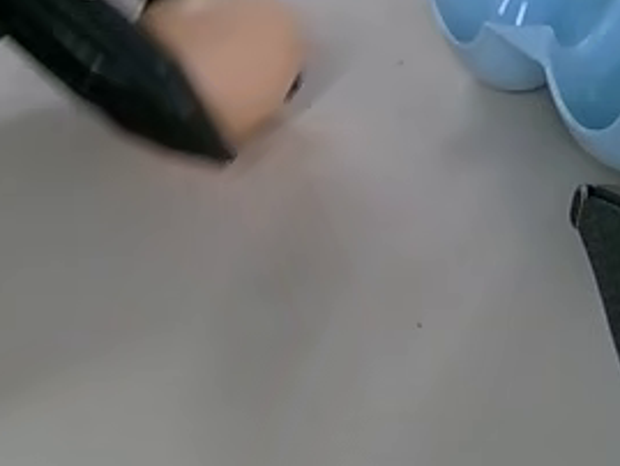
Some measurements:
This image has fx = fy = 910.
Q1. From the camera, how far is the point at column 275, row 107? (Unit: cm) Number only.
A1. 24.0

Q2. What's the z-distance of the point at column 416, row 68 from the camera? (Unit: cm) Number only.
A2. 26.4

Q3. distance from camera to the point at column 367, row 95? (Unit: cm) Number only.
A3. 25.5

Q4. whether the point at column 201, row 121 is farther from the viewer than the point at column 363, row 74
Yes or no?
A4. No

